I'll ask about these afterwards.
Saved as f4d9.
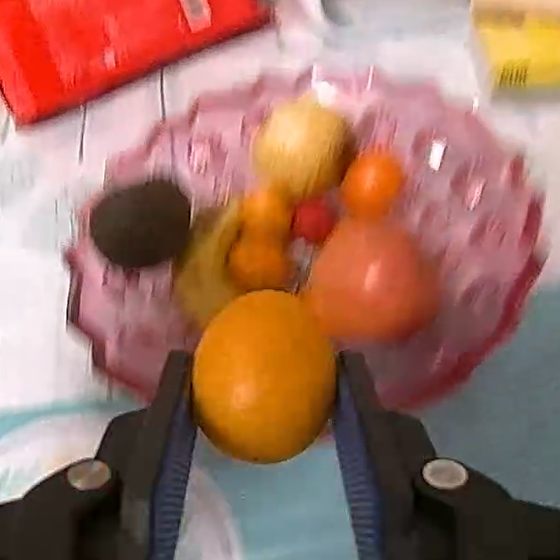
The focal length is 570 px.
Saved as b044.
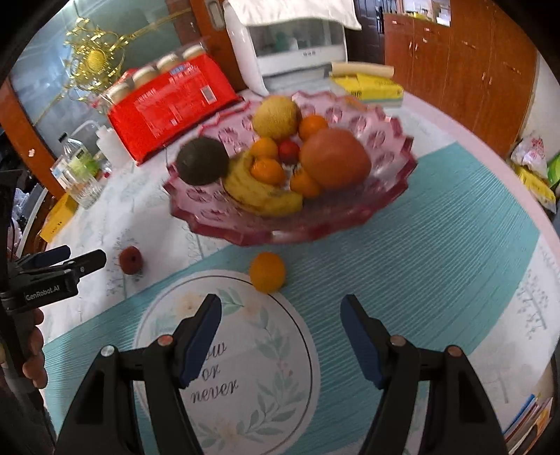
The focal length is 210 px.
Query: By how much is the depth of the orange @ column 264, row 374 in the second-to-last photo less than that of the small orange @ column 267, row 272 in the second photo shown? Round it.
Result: 7 cm
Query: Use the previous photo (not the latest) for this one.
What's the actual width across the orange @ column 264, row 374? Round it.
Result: about 3 cm
